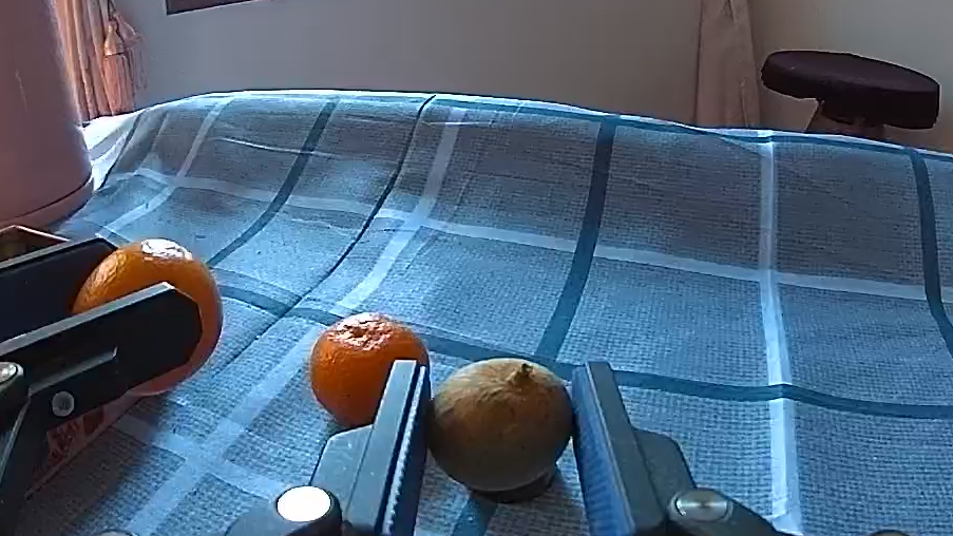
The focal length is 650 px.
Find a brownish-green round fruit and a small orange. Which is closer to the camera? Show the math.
Brownish-green round fruit: pixel (501, 417), depth ≈ 10.9 cm
Small orange: pixel (356, 355), depth ≈ 23.5 cm
Comparison: 10.9 < 23.5
Closer to the camera: brownish-green round fruit
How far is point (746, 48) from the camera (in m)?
2.248
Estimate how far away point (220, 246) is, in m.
0.386
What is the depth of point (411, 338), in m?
0.250
